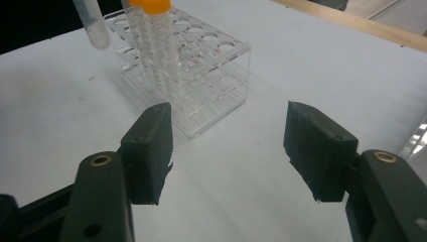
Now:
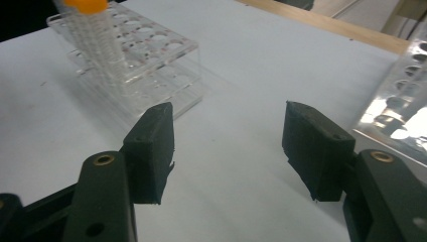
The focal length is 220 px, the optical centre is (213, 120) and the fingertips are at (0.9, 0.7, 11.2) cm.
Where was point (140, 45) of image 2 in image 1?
[191, 46]
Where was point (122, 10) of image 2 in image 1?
[172, 10]
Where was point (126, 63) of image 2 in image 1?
[180, 63]
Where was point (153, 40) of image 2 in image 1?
[204, 41]
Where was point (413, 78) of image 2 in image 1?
out of view
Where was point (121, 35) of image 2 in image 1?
[172, 35]
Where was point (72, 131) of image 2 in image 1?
[118, 126]
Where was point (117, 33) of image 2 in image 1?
[171, 33]
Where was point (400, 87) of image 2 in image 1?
out of view
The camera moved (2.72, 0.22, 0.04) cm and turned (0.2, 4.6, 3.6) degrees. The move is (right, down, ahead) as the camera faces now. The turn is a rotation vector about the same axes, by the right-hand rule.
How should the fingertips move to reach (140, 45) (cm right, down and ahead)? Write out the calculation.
Match in image 1: (191, 46)
Lens distortion: small
With the camera's turn undone = (191, 46) rotated by (-0.2, -4.6, -3.6) degrees = (168, 48)
Disparity in x = 168 - 140 = 28 px
Pixels from centre = 168 - 213 = -45 px
Depth = (focal length · move right - pixels from centre · move ahead) / disparity = (220 · 2.72 - (-45) · 0.04) / 28 = (598.4 - (-1.8)) / 28 = 600.2 / 28 = 21.4 cm
Right of the camera = (x - centre x) · depth / focal length = (140 - 213) · 21.4 / 220 = -7.1 cm
Down from the camera = (y - centre y) · depth / focal length = (45 - 120) · 21.4 / 220 = -7.3 cm
From the fingertips = (right, down, depth) - fingertips = (-7.1, -7.3, 21.4) - (0.9, 0.7, 11.2) = (-8.0, -8.0, 10.2) cm
Between the fingers? no
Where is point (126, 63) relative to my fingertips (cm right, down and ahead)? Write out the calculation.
Match in image 1: (180, 63)
Lens distortion: small
With the camera's turn undone = (180, 63) rotated by (-0.2, -4.6, -3.6) degrees = (158, 66)
Disparity in x = 158 - 126 = 32 px
Pixels from centre = 158 - 213 = -55 px
Depth = (focal length · move right - pixels from centre · move ahead) / disparity = (220 · 2.72 - (-55) · 0.04) / 32 = (598.4 - (-2.2)) / 32 = 600.6 / 32 = 18.8 cm
Right of the camera = (x - centre x) · depth / focal length = (126 - 213) · 18.8 / 220 = -7.4 cm
Down from the camera = (y - centre y) · depth / focal length = (63 - 120) · 18.8 / 220 = -4.9 cm
From the fingertips = (right, down, depth) - fingertips = (-7.4, -4.9, 18.8) - (0.9, 0.7, 11.2) = (-8.3, -5.6, 7.6) cm
Between the fingers? no
